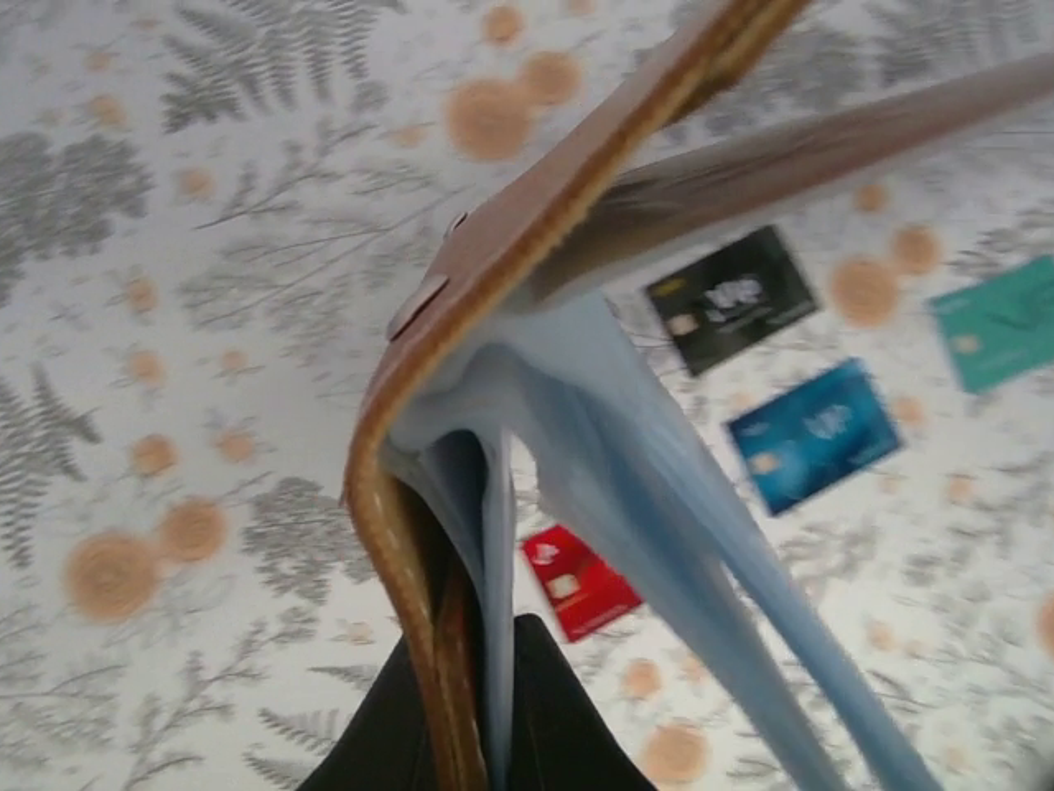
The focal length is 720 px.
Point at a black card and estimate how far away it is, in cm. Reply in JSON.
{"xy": [736, 295], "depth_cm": 37.3}
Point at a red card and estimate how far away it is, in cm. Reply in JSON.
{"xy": [592, 594], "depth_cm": 34.4}
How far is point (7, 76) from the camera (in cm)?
35.1
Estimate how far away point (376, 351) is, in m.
0.350
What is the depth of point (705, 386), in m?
0.364
